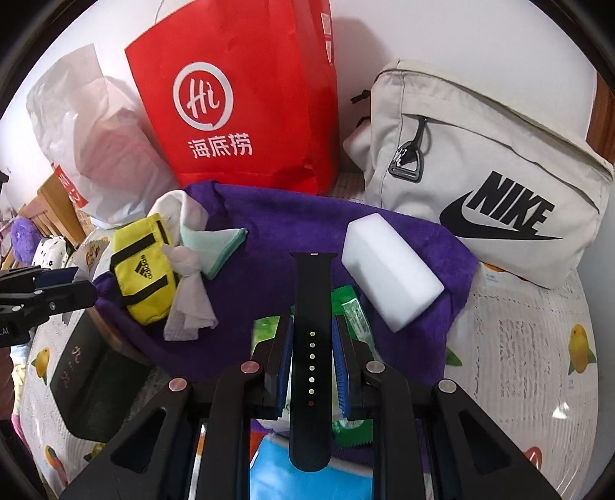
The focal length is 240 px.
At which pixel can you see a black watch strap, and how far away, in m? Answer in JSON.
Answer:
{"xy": [311, 346], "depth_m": 0.117}

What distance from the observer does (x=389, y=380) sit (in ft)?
0.232

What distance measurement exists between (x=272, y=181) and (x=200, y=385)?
22.9 cm

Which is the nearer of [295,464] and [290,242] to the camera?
[295,464]

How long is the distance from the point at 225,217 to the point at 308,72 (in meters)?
0.193

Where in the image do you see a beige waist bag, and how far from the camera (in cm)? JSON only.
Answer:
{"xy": [481, 169], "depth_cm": 15.5}

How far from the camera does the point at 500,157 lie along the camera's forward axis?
0.142 m

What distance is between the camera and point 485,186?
0.519 ft

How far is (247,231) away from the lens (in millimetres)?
254

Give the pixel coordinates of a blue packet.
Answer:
(277, 473)

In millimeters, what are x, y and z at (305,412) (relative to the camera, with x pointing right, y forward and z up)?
(-4, 99, -74)

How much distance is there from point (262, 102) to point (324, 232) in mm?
146

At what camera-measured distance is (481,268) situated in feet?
0.680

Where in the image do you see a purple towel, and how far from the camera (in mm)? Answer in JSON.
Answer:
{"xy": [277, 223], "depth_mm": 262}

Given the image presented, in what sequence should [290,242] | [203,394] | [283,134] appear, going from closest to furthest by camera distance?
[203,394]
[283,134]
[290,242]

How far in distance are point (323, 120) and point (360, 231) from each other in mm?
142

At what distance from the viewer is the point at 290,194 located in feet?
0.813

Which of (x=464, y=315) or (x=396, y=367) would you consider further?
(x=464, y=315)

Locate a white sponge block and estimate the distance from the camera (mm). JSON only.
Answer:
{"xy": [388, 269], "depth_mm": 153}

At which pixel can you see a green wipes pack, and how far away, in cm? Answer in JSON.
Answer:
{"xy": [354, 312], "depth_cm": 18.3}

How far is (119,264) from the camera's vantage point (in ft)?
0.606

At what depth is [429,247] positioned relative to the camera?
196 mm

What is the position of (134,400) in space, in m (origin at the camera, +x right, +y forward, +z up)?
(-0.173, 0.150, -0.135)
